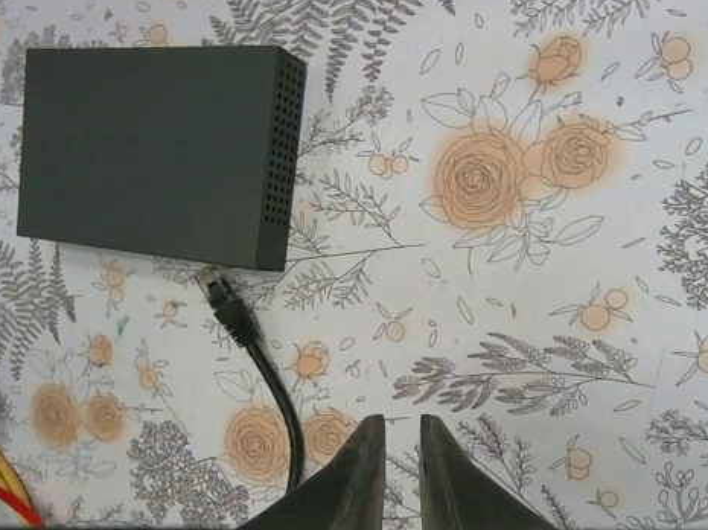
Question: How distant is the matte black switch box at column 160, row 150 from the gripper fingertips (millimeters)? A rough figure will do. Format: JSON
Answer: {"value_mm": 215}

